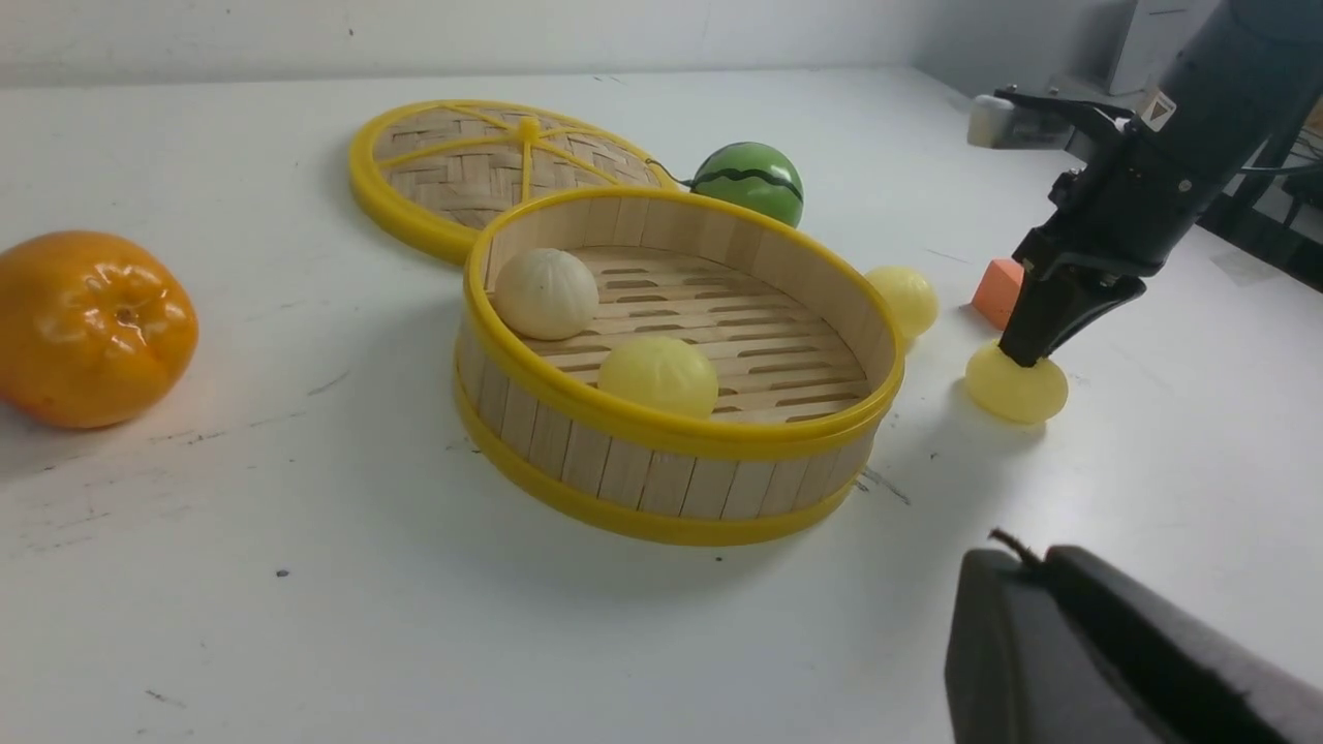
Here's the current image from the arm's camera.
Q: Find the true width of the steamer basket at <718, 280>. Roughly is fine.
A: 19 cm
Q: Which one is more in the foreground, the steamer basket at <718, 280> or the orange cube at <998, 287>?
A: the steamer basket
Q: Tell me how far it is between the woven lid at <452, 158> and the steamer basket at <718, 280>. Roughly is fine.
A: 19 cm
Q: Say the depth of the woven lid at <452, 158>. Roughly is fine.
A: 58 cm
